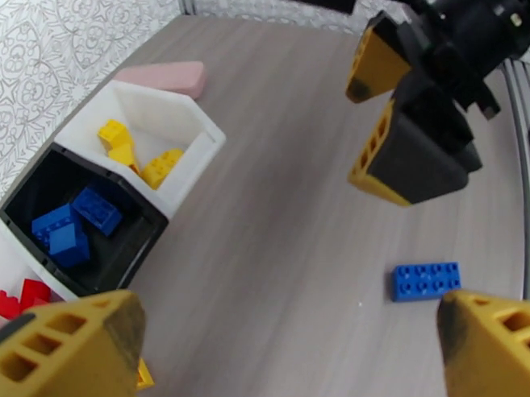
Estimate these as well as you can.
The black tray near [60, 175] sits, compared with the pink block near [183, 78], to the left in the photo.
The vertical direction in the picture that takes the black tray near [60, 175] to the pink block near [183, 78] is up.
To line up with the gripper, the yellow lego near [114, 134] must be moved to the right in this image.
